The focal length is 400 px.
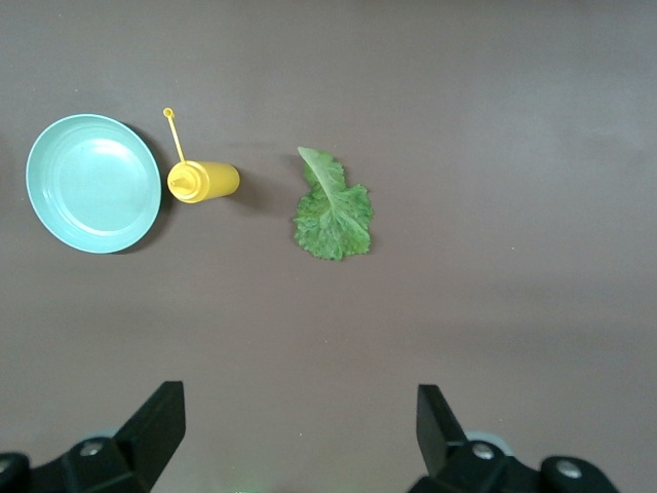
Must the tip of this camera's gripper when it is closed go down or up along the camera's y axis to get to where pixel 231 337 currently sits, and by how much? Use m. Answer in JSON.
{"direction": "down", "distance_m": 0.081}

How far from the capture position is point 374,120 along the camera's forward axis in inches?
22.07

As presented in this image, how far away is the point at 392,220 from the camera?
58.4 cm

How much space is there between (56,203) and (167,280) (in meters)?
0.198

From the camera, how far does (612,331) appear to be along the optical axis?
0.600 metres

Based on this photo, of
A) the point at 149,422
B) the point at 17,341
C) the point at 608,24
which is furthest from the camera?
the point at 17,341

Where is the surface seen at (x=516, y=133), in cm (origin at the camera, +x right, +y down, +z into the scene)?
(26.1, -16.2, 55.5)

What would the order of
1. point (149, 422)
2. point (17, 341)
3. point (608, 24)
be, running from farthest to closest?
point (17, 341)
point (608, 24)
point (149, 422)

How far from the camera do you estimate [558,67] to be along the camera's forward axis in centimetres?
53.8

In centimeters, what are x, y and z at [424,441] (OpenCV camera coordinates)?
(3.2, 6.7, 13.7)

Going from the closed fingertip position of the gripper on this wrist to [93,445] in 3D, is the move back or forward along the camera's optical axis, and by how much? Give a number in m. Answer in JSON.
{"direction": "back", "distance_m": 0.055}

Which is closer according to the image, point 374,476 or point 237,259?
point 237,259

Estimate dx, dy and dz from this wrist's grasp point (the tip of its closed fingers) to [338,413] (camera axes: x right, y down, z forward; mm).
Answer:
(22, 208, 479)

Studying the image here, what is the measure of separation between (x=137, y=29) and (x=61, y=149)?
206mm

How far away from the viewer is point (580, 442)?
63.4cm

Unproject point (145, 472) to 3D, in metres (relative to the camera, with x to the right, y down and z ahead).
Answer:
(-0.056, 0.067, 0.118)

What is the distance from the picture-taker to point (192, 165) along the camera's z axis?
44.7cm

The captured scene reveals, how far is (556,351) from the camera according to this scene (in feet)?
1.999

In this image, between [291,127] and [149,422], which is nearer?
[149,422]

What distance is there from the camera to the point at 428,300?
1.979 ft

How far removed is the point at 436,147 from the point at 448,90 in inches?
3.06

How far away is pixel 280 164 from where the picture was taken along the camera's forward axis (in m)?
0.577

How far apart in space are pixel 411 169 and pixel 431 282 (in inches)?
6.73

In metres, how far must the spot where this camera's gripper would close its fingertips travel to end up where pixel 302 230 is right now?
0.428

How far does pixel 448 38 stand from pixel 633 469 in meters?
0.731

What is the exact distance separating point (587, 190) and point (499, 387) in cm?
32.5
